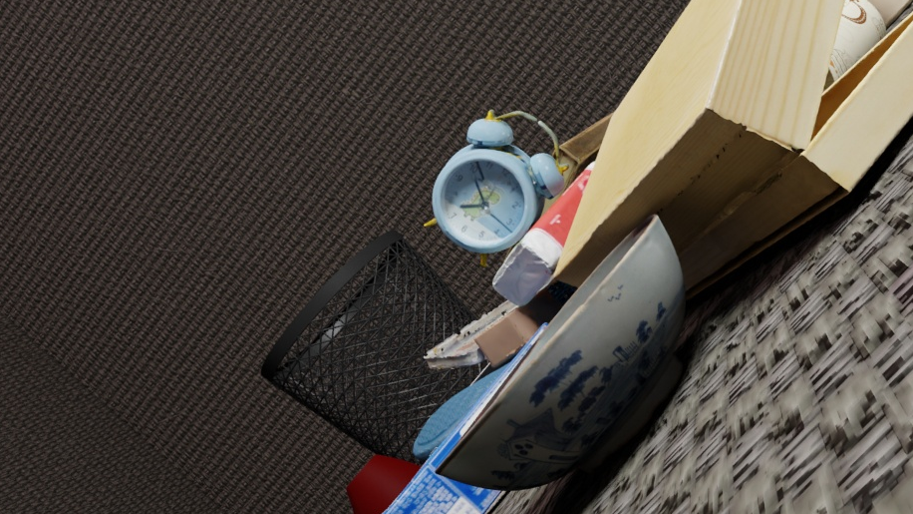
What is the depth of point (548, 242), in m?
0.711
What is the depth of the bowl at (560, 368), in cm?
41.2
